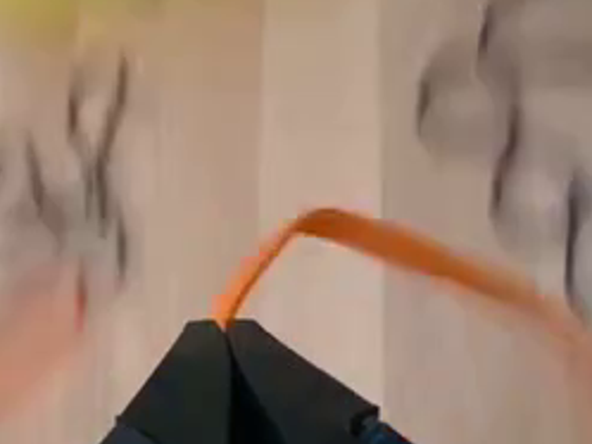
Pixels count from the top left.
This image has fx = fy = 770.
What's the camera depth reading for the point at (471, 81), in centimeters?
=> 27.6 centimetres.
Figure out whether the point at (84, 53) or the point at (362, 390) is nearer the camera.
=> The point at (362, 390).
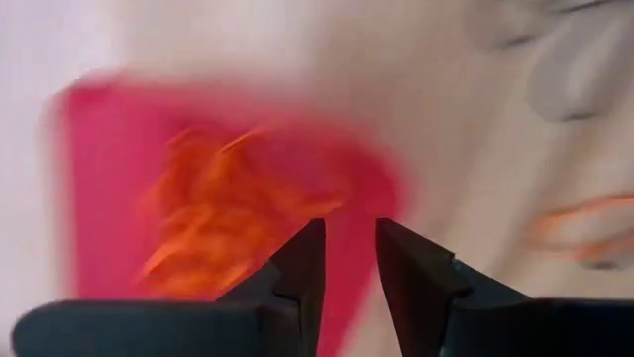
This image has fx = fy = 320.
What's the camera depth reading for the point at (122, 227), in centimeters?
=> 20.4 centimetres.
